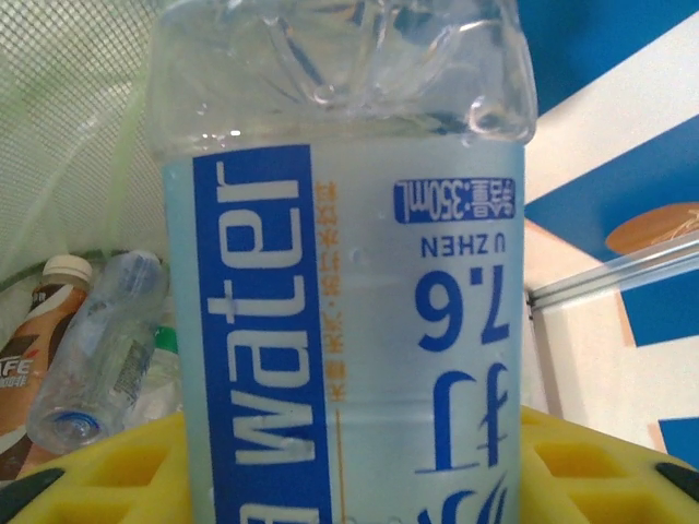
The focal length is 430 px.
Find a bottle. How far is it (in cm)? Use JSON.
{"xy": [335, 141], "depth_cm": 5.7}
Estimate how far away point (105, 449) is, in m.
0.07
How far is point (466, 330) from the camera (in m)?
0.06
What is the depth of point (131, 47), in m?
0.20
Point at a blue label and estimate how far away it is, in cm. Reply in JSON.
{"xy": [253, 195], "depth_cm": 5.7}
